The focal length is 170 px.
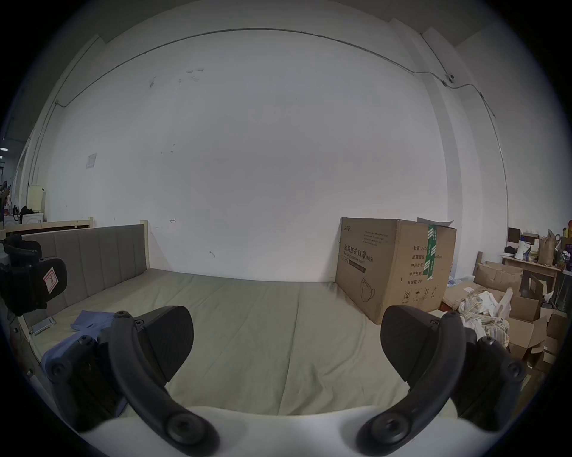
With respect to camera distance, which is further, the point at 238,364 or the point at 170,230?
the point at 170,230

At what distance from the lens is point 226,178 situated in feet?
3.69

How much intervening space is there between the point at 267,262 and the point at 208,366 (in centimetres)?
85.0

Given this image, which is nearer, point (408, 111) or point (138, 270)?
point (138, 270)

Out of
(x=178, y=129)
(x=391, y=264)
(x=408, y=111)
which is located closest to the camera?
(x=391, y=264)

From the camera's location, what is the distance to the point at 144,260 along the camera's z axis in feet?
3.31

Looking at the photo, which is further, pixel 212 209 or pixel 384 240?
pixel 212 209

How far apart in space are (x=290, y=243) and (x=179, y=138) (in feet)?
3.99

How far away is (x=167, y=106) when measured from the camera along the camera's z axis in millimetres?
1007

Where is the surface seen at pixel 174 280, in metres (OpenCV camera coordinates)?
(-0.741, 0.346, 0.939)

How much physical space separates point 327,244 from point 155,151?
5.246 feet

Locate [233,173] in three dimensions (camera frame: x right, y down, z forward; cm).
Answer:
(-37.0, -39.1, 112.6)

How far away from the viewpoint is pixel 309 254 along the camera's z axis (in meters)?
1.22

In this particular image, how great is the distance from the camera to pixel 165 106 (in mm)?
1005

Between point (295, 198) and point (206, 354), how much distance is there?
1040mm

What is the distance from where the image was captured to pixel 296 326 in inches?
25.38

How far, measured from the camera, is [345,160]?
119.0 centimetres

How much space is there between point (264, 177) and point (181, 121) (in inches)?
35.42

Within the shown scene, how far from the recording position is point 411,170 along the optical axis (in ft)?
4.06

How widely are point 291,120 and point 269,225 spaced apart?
32.39 inches

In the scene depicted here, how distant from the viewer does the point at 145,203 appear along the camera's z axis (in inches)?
41.52

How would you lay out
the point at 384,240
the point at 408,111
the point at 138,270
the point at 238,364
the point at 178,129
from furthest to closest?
the point at 408,111 → the point at 178,129 → the point at 138,270 → the point at 384,240 → the point at 238,364

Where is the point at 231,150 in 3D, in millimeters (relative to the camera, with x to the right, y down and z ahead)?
(-397, -571, 1111)
